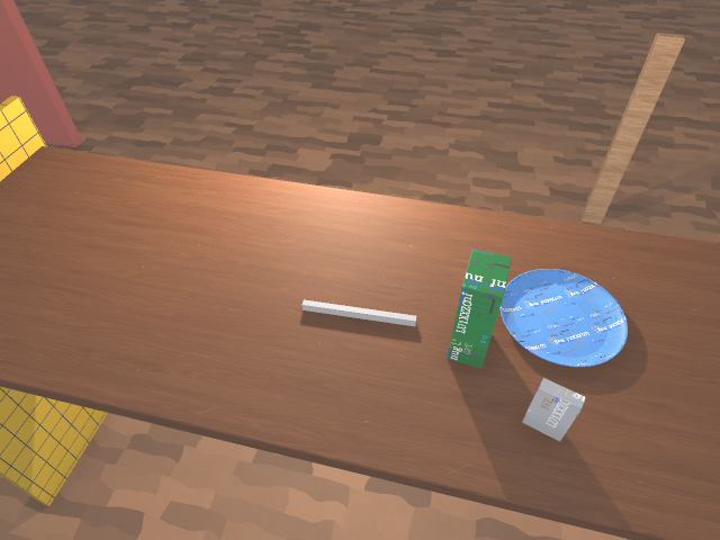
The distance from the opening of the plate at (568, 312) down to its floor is 1.4 centimeters.
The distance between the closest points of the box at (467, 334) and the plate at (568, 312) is 2.1 centimeters.
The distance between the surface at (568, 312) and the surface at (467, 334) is 22.4 centimeters.
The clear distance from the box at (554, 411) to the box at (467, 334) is 8.8 centimeters.
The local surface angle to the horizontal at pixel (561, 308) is 0 deg.
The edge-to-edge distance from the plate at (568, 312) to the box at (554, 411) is 8.8 centimeters.
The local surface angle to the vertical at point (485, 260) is 90 deg.
